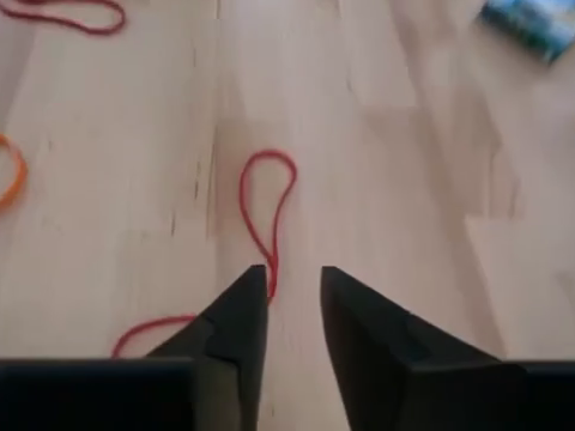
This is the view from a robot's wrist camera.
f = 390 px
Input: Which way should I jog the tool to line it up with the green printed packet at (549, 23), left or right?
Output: Right.
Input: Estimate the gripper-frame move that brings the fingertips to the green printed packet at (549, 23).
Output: Right by 20.1 centimeters, up by 9.5 centimeters, forward by 21.9 centimeters.
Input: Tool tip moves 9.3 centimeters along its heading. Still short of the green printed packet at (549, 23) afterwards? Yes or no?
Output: Yes.
